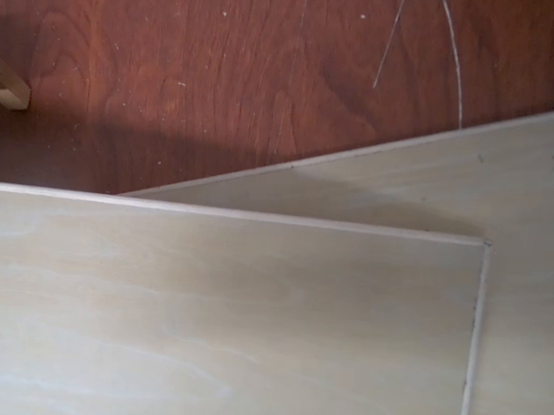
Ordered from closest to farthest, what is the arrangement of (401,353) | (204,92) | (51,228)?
1. (51,228)
2. (401,353)
3. (204,92)

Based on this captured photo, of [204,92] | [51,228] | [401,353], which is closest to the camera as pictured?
[51,228]

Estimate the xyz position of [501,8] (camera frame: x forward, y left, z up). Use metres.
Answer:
(0.186, -0.087, 0.075)

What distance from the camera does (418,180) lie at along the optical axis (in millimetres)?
184

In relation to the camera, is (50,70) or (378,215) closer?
(378,215)

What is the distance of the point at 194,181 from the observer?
0.638ft

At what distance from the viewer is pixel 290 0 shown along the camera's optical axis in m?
0.197

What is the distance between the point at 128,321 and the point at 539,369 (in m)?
0.173

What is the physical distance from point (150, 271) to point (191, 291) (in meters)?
0.021

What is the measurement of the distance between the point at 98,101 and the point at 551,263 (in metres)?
0.231

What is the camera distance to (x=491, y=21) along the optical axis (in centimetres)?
18.6

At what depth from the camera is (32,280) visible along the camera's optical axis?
0.491 ft

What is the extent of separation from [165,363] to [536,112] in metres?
0.186

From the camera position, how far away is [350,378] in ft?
0.565

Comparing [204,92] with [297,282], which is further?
[204,92]

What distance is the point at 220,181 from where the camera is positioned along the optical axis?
193 millimetres

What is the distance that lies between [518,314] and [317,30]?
0.475 ft

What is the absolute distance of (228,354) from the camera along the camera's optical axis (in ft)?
0.546

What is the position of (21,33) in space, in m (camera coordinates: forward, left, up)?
(0.217, 0.170, 0.110)

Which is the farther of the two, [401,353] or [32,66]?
[32,66]

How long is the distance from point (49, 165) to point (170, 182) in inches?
3.41

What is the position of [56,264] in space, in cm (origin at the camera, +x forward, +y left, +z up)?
(15.2, 10.5, -2.5)

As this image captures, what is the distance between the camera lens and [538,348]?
0.174 metres
